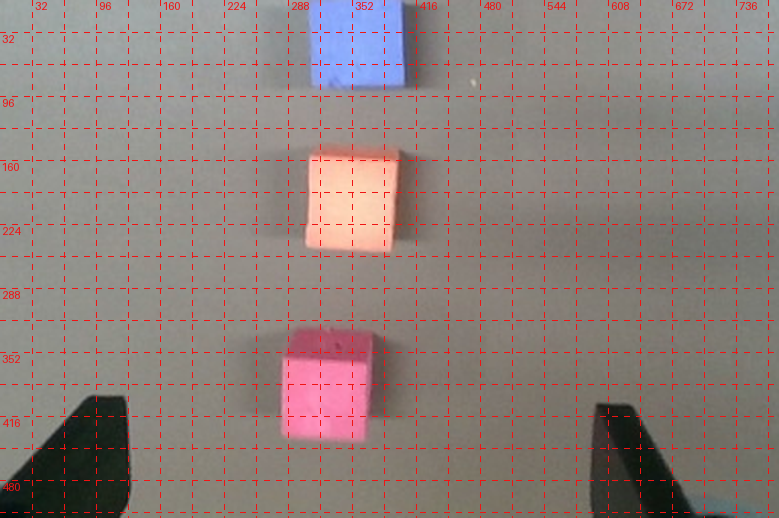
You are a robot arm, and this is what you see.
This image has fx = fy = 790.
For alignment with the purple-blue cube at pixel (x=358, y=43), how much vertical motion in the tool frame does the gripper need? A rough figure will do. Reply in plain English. Jog 4 inches up.
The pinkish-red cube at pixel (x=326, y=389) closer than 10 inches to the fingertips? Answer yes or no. no
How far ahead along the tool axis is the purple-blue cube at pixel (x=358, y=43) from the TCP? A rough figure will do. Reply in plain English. Estimated 14 inches.
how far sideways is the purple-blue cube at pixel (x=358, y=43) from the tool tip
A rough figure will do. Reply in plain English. Looks like 1 inch left.
